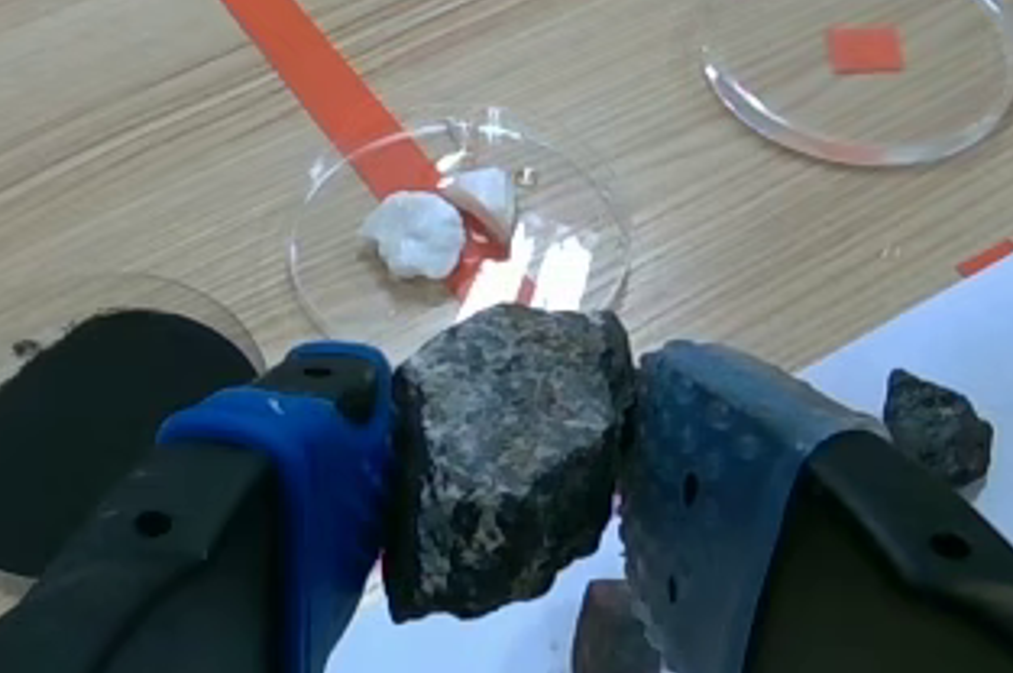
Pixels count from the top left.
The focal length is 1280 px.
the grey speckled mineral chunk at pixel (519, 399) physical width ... 24 mm.
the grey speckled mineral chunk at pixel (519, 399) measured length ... 34 mm.
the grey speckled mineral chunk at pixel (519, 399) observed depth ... 139 mm.
